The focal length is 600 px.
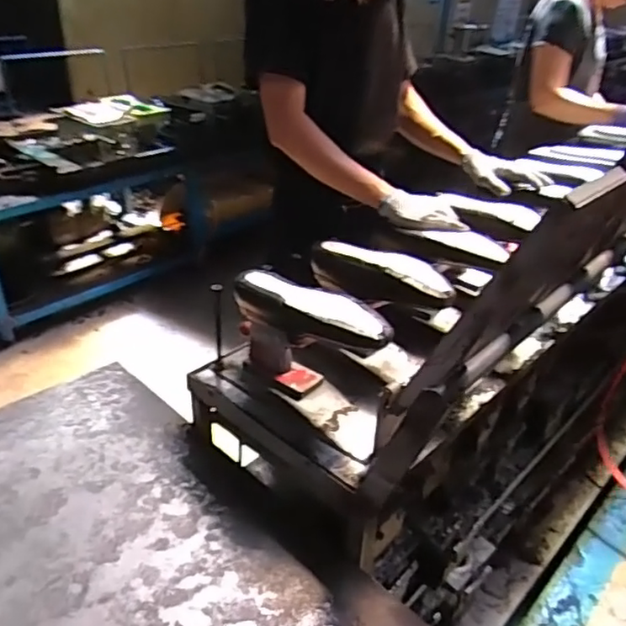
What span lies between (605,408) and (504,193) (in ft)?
2.821

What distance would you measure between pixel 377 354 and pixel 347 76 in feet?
2.003

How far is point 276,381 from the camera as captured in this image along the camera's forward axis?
1.013 metres

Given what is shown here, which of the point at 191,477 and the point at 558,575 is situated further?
the point at 558,575

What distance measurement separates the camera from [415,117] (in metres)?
1.476

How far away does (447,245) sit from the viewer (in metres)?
1.140

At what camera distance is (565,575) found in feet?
5.570

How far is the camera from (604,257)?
954 millimetres

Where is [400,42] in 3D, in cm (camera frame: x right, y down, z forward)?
(19.9, -61.1, 136.6)

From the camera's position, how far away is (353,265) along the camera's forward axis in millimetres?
1059

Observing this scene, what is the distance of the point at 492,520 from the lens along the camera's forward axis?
56.94 inches

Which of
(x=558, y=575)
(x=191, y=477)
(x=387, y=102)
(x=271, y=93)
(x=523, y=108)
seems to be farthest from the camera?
(x=523, y=108)

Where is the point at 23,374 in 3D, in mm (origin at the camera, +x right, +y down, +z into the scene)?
(-1136, 243, 2377)

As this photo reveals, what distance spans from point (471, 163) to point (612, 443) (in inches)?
41.41

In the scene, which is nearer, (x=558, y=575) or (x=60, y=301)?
(x=558, y=575)

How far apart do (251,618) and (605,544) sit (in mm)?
1428

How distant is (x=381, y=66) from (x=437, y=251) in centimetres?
46.4

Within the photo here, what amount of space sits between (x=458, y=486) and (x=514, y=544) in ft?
1.712

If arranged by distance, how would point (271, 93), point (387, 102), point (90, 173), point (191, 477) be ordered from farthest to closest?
point (90, 173) > point (387, 102) > point (271, 93) > point (191, 477)

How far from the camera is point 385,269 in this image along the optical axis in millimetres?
1008

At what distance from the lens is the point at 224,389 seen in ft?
3.340

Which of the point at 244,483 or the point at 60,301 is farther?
the point at 60,301

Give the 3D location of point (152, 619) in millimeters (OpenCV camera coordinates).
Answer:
(-203, 388, 764)
